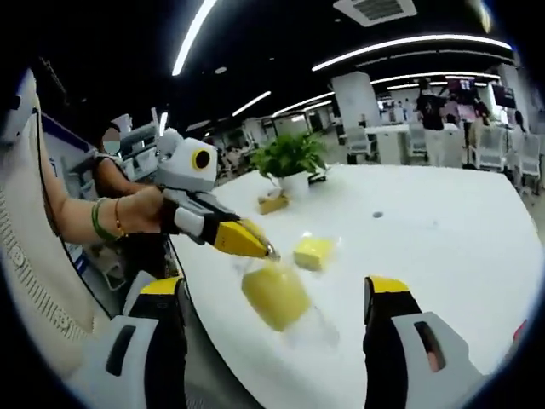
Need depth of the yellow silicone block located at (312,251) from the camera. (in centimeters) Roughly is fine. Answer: 43 cm
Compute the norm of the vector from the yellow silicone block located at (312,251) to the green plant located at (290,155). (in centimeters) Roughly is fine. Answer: 49 cm
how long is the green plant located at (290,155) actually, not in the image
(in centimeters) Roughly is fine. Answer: 36 cm
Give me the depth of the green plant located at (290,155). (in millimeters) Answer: 792 mm
